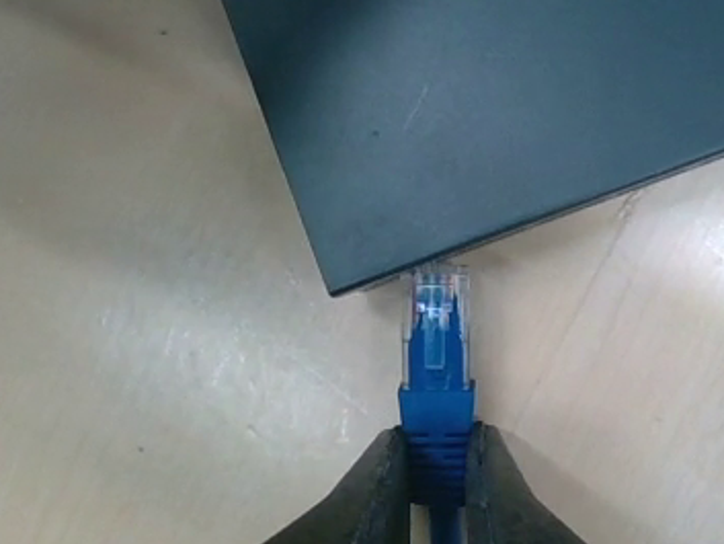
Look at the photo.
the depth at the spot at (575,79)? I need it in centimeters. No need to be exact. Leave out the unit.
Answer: 12
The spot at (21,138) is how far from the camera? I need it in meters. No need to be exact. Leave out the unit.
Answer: 0.17
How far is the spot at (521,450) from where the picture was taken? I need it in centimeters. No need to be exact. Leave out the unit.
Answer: 15
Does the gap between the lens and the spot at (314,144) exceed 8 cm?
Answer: yes
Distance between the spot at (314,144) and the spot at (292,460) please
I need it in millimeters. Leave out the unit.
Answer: 65
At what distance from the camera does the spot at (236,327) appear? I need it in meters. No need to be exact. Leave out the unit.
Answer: 0.16
